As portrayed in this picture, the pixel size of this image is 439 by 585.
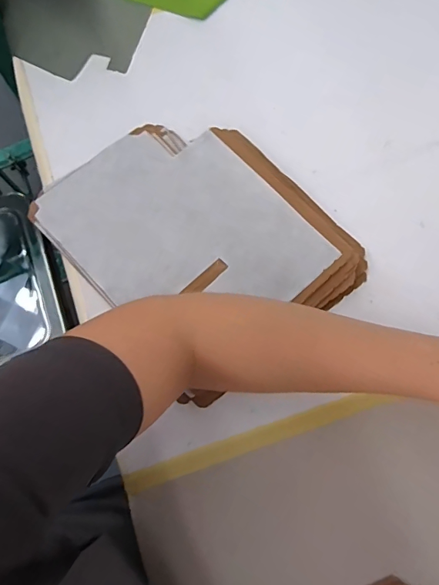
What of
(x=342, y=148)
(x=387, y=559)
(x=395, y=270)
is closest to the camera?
(x=387, y=559)

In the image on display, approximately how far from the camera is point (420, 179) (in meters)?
0.44

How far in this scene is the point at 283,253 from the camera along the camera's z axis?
1.322 feet

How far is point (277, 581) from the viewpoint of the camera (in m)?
0.34

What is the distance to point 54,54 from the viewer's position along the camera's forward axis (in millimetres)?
496

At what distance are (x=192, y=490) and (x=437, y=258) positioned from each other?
0.31 metres

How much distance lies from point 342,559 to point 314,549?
2.1 centimetres

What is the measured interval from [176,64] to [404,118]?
10.05 inches

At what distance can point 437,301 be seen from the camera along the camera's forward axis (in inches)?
15.79

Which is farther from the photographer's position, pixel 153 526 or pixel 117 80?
pixel 117 80

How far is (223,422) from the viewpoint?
0.37m

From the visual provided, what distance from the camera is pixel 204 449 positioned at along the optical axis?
0.37 metres

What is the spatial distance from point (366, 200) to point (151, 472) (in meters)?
0.32

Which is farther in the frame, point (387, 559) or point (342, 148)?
point (342, 148)

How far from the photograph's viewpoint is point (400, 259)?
1.364 ft

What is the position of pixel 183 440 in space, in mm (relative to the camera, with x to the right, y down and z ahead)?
(-30, 124, 366)

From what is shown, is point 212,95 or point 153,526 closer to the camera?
point 153,526

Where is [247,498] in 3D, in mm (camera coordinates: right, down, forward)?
(23, 170, 360)

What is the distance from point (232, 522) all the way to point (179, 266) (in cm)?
22.0

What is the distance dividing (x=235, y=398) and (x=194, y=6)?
1.571 feet

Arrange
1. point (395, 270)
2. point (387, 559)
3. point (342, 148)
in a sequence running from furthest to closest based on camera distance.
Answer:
1. point (342, 148)
2. point (395, 270)
3. point (387, 559)

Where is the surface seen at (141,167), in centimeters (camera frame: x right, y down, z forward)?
(-7.7, -12.4, 43.2)

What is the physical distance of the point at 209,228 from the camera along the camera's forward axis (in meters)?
0.41
